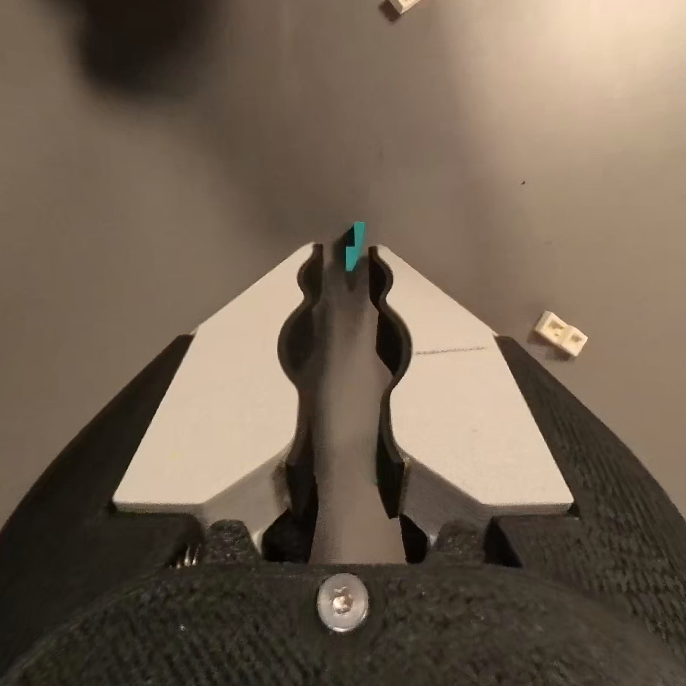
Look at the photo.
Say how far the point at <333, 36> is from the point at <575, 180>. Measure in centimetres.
Roughly 10.0 centimetres in a straight line.

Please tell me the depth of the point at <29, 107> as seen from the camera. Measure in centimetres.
14.4 centimetres.

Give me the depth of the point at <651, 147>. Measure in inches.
The point at <651, 147> sits about 6.0 inches away.

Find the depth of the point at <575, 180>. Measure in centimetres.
15.4 centimetres, roughly.

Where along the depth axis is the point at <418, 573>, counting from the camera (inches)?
Around 2.2 inches.

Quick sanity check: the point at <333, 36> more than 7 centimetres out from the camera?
yes

